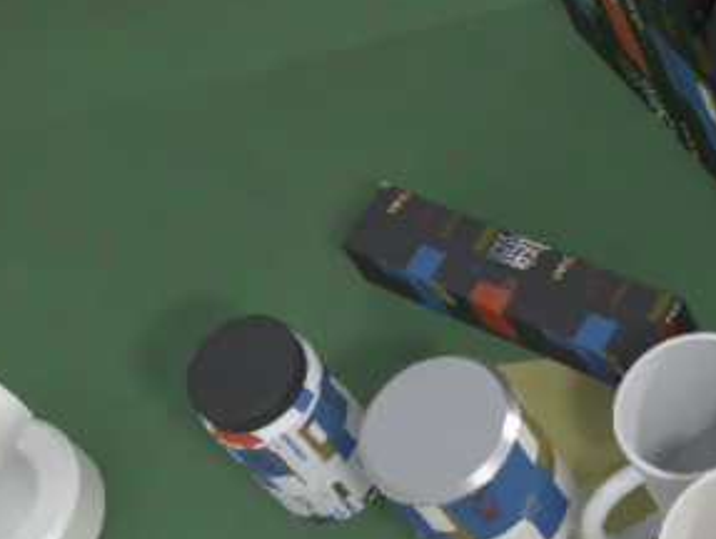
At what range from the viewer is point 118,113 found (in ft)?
3.845

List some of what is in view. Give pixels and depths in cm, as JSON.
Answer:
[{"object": "mug", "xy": [689, 430], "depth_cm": 89.6}, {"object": "box", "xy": [512, 285], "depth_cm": 94.6}]

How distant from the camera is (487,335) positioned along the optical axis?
983 millimetres

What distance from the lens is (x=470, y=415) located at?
2.718 ft

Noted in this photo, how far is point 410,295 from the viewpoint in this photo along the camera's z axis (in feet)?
3.301

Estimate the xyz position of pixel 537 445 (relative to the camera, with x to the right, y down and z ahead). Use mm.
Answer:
(79, 77, 843)

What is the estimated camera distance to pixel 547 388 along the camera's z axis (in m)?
0.952

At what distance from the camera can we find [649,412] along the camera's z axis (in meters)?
0.864

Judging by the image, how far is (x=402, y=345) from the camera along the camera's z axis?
1.001m

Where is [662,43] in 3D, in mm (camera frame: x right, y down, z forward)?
(139, -103, 882)

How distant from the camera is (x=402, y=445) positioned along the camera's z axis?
83.4 centimetres
